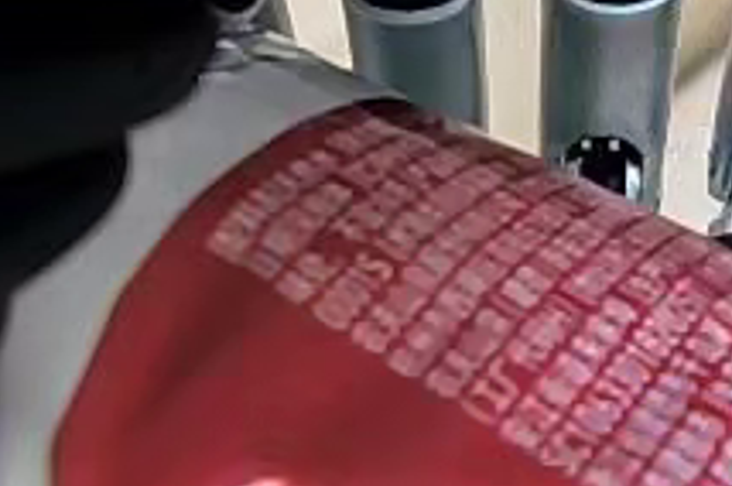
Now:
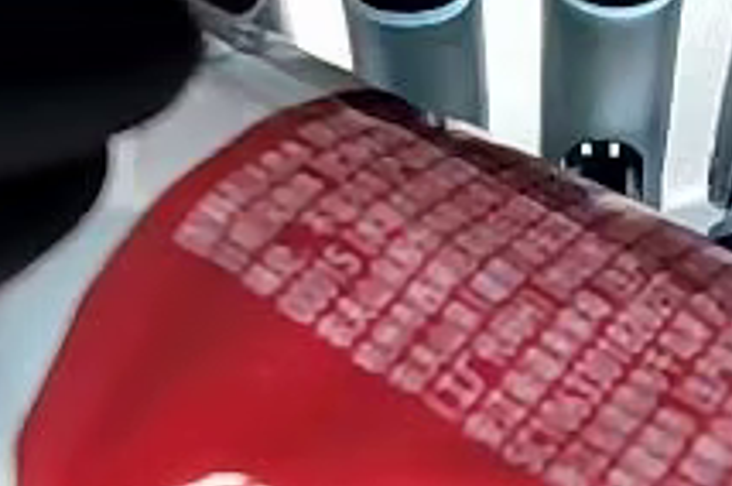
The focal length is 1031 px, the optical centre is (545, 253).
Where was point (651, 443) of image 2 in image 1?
moved
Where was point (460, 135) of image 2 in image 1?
on the gripper
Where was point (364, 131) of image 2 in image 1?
on the gripper
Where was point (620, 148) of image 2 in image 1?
on the gripper
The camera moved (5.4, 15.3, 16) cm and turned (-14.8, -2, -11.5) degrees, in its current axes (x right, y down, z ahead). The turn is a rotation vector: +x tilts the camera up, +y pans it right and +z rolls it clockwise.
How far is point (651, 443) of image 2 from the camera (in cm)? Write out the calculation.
Same point in image 1: it moved, so can't triangulate
Depth by eye ~ 7.1 cm
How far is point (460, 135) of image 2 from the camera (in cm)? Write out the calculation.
Same point in image 1: it moves with the camera, so can't triangulate
Depth by eye ~ 8.9 cm
